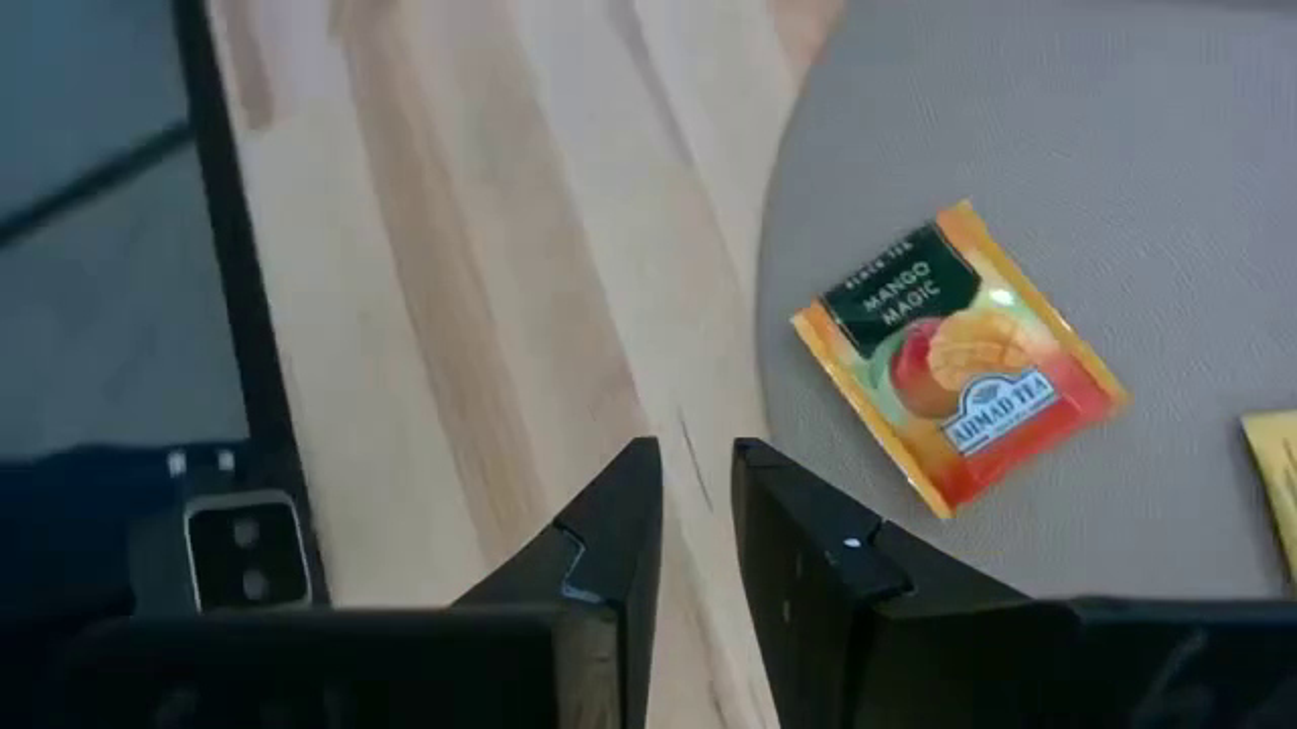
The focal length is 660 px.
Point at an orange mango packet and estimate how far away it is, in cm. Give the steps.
Position in the image: (957, 353)
Edge pixels: (882, 252), (1028, 456)
Apparent size = sqrt((1028 - 882)^2 + (456 - 252)^2) = 251 px
Real size: about 7.4 cm
Depth = focal length * real size / apparent size = 660 * 7.4 / 251 = 19.5 cm
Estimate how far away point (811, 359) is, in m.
0.21
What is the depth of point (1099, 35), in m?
0.20
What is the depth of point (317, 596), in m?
0.24
